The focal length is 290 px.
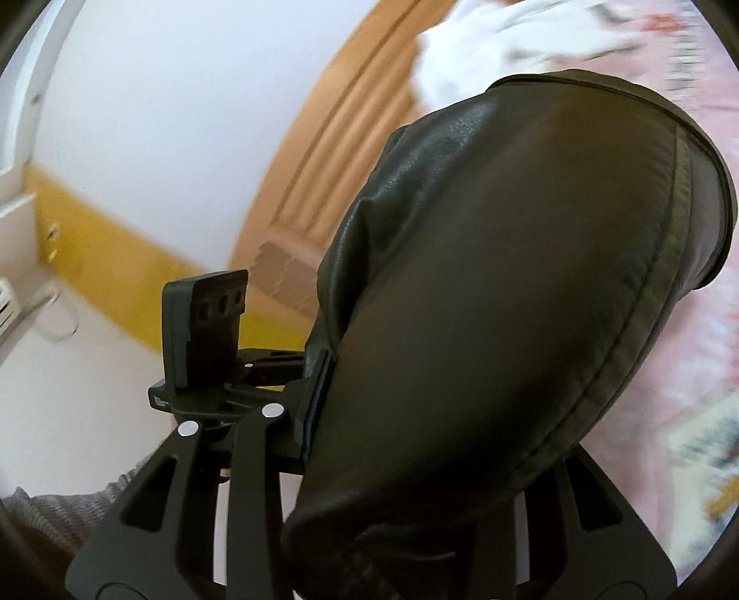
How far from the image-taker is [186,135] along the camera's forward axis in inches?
28.31

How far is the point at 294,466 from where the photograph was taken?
69 millimetres

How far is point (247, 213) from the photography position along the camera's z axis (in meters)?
0.866

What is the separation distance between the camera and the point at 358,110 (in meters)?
0.702

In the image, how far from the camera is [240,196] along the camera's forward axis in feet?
2.766

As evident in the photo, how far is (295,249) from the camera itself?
907mm

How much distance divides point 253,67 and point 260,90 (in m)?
0.100

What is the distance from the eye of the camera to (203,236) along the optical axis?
88.9 cm

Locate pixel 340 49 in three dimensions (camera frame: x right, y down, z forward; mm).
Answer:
(-74, -716, 614)

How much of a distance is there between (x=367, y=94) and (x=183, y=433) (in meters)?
0.865

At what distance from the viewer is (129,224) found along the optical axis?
2.696 feet

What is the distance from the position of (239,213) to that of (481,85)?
0.819m

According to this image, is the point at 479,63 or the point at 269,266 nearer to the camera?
the point at 479,63

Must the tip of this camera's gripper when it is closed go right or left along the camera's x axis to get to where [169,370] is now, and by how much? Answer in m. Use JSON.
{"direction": "left", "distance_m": 0.127}

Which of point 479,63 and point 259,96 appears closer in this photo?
point 479,63

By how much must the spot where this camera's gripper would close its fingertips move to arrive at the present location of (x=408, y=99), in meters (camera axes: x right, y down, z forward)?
(0.127, -0.582, 0.541)

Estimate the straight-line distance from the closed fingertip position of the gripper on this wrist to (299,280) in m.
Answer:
0.865

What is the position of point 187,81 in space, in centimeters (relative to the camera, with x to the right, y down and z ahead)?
(-61.7, -71.6, 62.6)

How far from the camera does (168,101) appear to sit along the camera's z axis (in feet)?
2.117

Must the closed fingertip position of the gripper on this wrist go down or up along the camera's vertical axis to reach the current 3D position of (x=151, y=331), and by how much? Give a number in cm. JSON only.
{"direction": "down", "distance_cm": 14.5}

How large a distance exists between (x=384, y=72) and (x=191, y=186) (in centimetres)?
73.9

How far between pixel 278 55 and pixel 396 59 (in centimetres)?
38.1

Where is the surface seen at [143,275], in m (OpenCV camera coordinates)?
(-0.888, -0.050, 0.870)

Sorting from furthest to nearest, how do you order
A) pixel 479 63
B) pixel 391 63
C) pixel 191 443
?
pixel 391 63 → pixel 479 63 → pixel 191 443

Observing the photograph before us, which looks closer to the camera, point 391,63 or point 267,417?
point 267,417

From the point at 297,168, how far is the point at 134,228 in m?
0.739

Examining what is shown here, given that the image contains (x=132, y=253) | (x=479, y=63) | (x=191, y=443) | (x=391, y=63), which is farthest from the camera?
(x=132, y=253)
